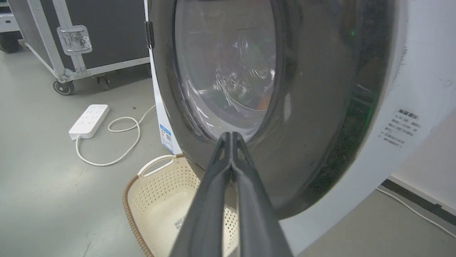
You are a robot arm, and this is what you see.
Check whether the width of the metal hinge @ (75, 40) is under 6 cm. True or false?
false
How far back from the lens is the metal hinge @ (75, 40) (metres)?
Depth: 0.80 m.
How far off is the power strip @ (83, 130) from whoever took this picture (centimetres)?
Around 76 cm.
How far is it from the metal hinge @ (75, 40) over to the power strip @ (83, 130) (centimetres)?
Close to 44 cm.
